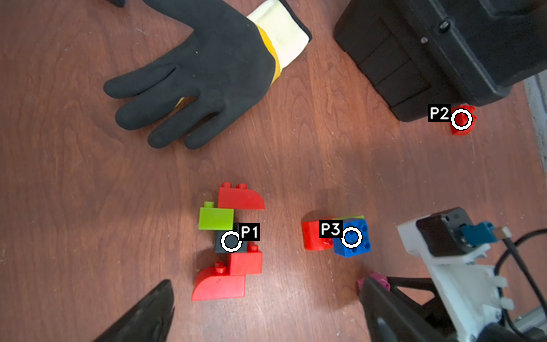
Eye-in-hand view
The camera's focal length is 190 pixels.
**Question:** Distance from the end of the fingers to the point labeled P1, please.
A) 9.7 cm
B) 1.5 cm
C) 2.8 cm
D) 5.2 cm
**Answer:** A

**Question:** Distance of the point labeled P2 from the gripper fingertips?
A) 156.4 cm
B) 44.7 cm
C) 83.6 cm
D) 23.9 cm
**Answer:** B

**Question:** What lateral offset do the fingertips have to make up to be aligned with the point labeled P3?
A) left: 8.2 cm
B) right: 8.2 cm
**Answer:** B

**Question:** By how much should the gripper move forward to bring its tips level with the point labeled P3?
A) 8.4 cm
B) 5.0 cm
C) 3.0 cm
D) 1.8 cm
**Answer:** A

